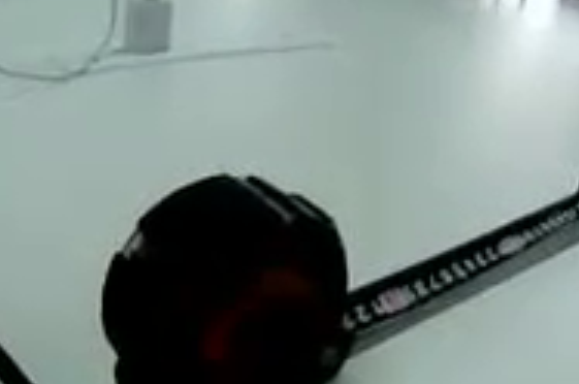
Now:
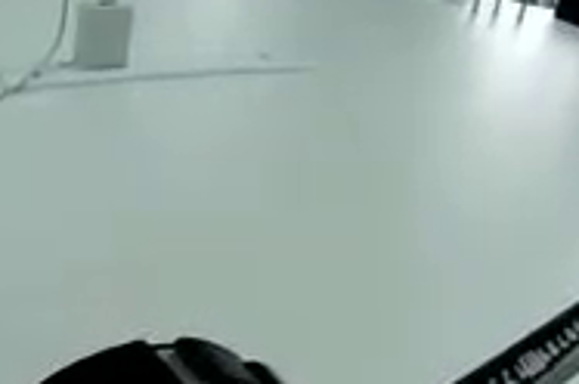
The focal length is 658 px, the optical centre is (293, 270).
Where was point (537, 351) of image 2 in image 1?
[515, 236]
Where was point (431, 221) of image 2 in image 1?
[433, 156]
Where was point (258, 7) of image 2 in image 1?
out of view
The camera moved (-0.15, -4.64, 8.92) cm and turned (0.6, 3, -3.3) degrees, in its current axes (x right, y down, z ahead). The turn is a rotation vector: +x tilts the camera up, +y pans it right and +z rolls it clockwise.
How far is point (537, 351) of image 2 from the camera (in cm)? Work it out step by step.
Match in image 1: (515, 236)
Lens distortion: too large to triangulate
Depth by eye ≈ 29.0 cm
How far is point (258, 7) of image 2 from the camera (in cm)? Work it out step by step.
Match in image 1: out of view, so can't triangulate
Depth by eye ≈ 85.4 cm
